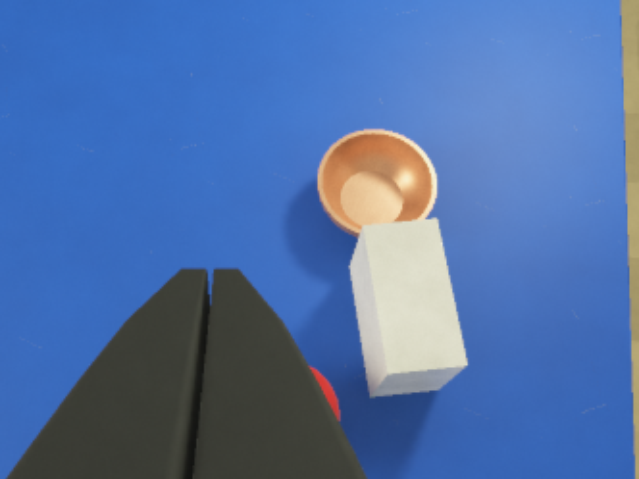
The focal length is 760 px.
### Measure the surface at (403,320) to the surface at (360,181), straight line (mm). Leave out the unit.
146

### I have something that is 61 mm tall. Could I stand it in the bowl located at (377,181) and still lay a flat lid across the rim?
no

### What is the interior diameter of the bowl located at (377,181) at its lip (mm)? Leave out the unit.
78

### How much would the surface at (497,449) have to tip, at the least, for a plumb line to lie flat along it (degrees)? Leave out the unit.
90

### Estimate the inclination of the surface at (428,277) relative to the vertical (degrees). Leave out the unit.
90

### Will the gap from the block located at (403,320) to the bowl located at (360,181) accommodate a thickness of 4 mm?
yes

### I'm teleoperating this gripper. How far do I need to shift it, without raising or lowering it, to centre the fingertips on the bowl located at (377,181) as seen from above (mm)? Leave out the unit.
217

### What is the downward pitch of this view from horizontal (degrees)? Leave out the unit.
68

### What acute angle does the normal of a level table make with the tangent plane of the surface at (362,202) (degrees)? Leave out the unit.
90

